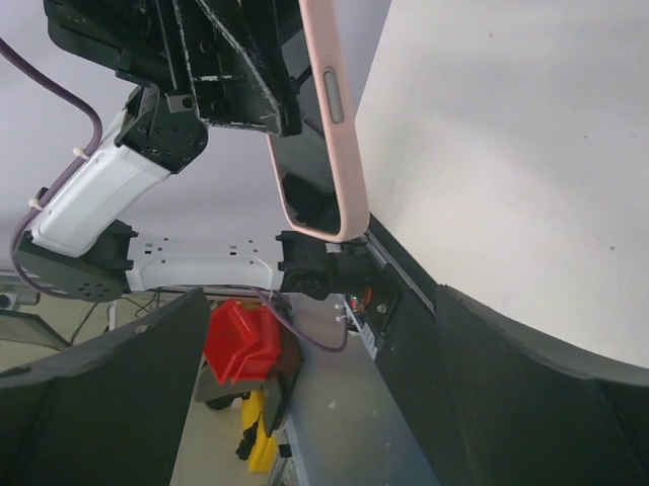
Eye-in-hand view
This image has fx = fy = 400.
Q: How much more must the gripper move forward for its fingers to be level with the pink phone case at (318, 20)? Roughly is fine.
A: 6 centimetres
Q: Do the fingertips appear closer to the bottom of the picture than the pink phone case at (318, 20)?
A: yes
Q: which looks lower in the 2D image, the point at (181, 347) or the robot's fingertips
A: the point at (181, 347)
